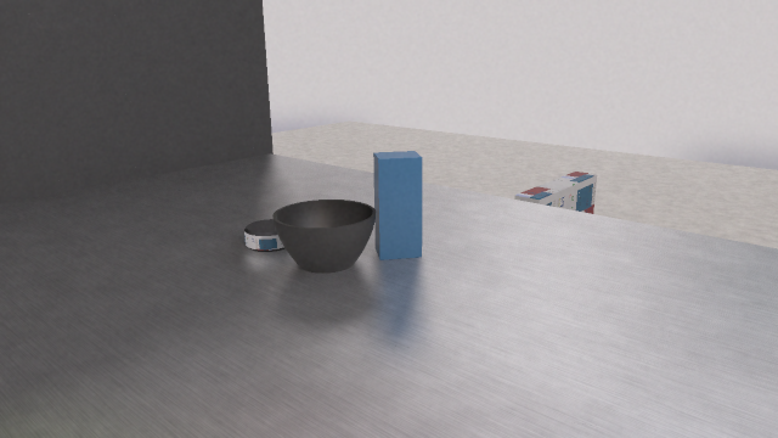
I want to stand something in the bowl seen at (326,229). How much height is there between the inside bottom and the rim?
81mm

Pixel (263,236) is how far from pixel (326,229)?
186mm

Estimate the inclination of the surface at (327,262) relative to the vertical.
30°

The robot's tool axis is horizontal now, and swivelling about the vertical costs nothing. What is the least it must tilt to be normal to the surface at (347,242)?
19°

